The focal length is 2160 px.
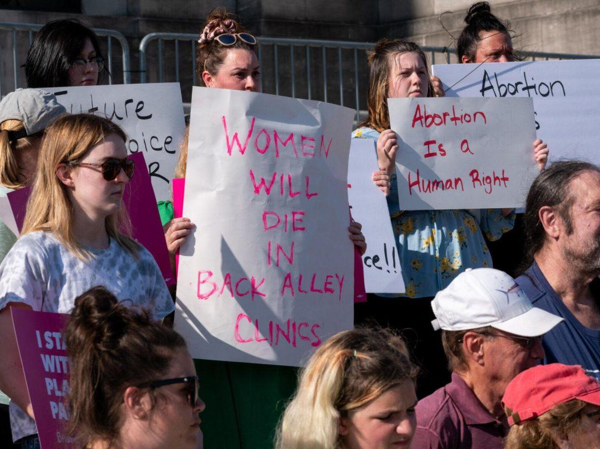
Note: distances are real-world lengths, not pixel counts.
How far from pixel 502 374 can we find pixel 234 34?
8.72ft

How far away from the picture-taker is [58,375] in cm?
617

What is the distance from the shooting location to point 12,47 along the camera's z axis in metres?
19.4

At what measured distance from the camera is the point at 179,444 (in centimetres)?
565

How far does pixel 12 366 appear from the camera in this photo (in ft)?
20.7

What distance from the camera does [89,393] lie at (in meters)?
5.60

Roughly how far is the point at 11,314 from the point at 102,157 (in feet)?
2.58

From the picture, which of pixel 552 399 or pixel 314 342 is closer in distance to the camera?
pixel 552 399

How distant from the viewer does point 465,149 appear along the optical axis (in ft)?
33.2

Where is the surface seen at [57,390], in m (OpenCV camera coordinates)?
(-0.69, 0.48, 6.14)

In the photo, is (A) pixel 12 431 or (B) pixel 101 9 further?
(B) pixel 101 9

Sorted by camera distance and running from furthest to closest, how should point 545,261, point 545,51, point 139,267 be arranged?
point 545,51 → point 545,261 → point 139,267

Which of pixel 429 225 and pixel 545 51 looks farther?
pixel 545 51

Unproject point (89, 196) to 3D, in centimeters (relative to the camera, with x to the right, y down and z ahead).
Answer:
(-66, -9, 677)

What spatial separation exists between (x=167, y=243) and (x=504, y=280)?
120 centimetres

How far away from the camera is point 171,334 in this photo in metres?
5.87

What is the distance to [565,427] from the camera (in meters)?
6.58

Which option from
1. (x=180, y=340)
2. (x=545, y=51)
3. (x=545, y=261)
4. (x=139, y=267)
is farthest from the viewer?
(x=545, y=51)

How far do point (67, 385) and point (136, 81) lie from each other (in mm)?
12684

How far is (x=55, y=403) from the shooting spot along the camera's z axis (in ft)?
20.1

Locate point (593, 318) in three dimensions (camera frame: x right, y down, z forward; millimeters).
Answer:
(1153, 370, 8474)

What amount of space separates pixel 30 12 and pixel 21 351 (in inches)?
591

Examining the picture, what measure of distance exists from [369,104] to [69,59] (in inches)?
66.3
